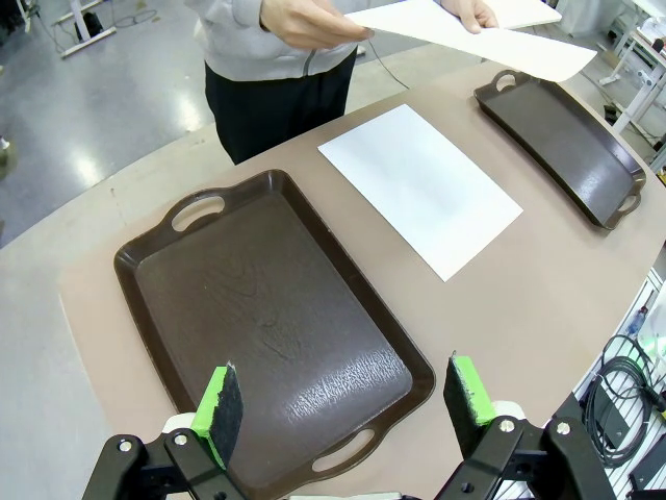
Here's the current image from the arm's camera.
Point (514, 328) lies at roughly 0.487 m from the camera.
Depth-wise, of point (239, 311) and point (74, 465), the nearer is point (239, 311).
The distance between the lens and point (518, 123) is 0.678 m.
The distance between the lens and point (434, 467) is 0.399 m.
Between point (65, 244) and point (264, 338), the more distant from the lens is point (65, 244).
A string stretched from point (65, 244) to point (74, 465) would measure 1.016 m.
